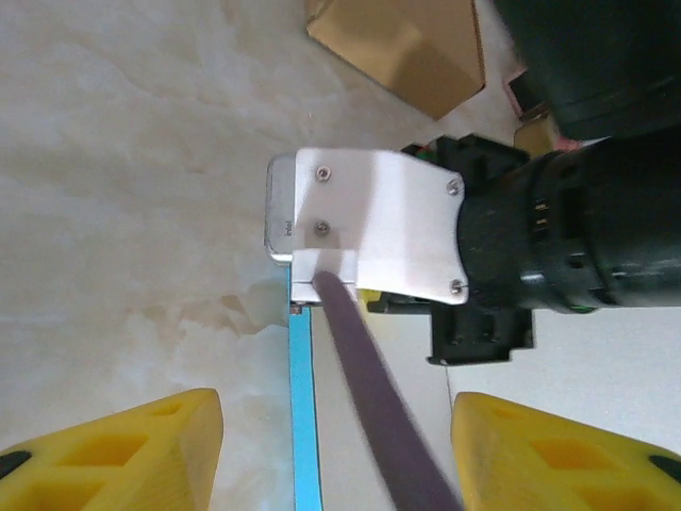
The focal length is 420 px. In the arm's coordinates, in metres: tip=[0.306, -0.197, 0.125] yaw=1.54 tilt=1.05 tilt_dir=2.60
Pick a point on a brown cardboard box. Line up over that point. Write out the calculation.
Brown cardboard box: pixel (417, 47)
Going straight down, the gripper lands at: (162, 421)
Offset right in the picture ≈ 0.123 m
Offset up in the picture ≈ 0.261 m
Picture right, in the arm's axes = (cos(yaw), sin(yaw)) = (cos(1.54), sin(1.54)) = (0.031, 1.000)
Picture up, in the arm's axes = (-sin(yaw), cos(yaw)) = (-1.000, 0.031)
Move = offset right × picture right + offset up × picture up = 0.123 × (0.031, 1.000) + 0.261 × (-1.000, 0.031) = (-0.257, 0.131) m
Target = tip + move = (0.306, -0.197) + (-0.257, 0.131) = (0.049, -0.066) m
Distance to move = √((-0.257)² + 0.131²) = 0.288 m
Lined up already (within 0.02 m)? 0.288 ≥ 0.02, so no
